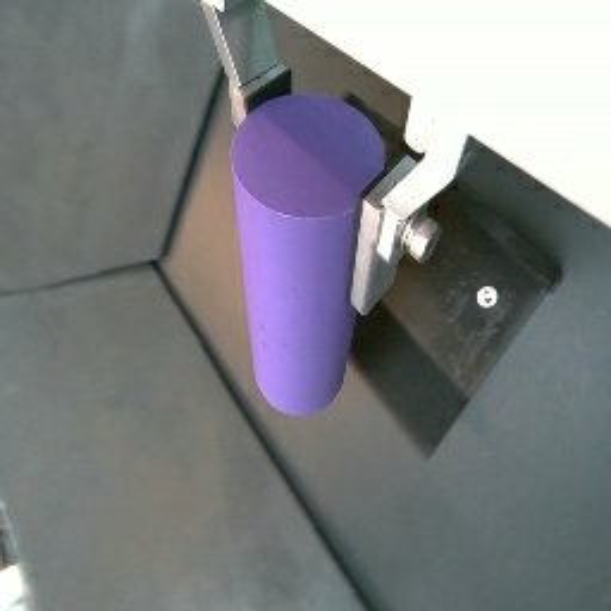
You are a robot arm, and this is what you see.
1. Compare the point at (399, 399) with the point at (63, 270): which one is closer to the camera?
the point at (399, 399)
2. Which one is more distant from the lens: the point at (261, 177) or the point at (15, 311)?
the point at (15, 311)
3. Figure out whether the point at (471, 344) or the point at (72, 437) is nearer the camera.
the point at (471, 344)
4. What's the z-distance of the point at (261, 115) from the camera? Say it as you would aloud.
thirteen centimetres
